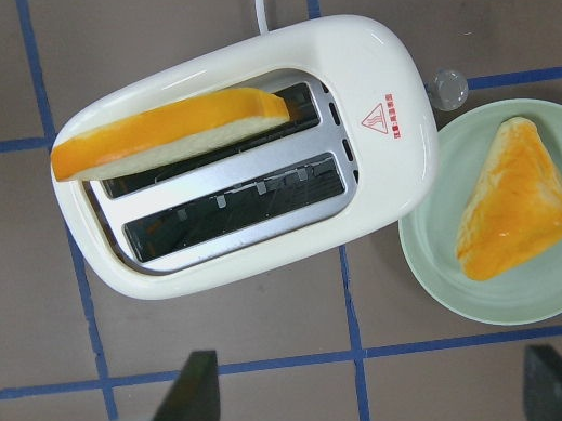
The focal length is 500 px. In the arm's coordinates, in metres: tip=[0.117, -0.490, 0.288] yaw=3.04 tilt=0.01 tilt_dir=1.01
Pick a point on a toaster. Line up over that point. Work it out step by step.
Toaster: at (225, 214)
Going straight down, the gripper lands at: (352, 246)
Error right in the image ≈ -0.082 m
Error up in the image ≈ 0.014 m
Image right, in the arm's axes = (cos(yaw), sin(yaw)) = (cos(3.04), sin(3.04)) = (-0.995, 0.101)
Image up, in the arm's axes = (-sin(yaw), cos(yaw)) = (-0.101, -0.995)
Move = error right × image right + error up × image up = -0.082 × (-0.995, 0.101) + 0.014 × (-0.101, -0.995) = (0.080, -0.022) m
Goal = tip + move = (0.117, -0.490) + (0.080, -0.022) = (0.197, -0.512) m
Distance to move = √(0.080² + (-0.022)²) = 0.083 m
Lined up already (within 0.02 m)? 0.083 ≥ 0.02, so no
